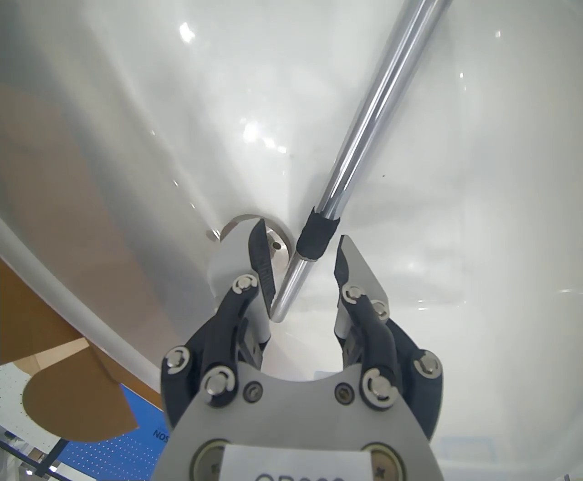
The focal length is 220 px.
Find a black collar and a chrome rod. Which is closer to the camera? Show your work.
Black collar: pixel (316, 232), depth: about 13.3 cm
Chrome rod: pixel (365, 128), depth: about 10.4 cm
Compare the depths: 10.4 < 13.3
Closer to the camera: chrome rod
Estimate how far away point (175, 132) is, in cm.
13.6
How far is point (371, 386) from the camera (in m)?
0.059
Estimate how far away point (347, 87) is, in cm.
10.0
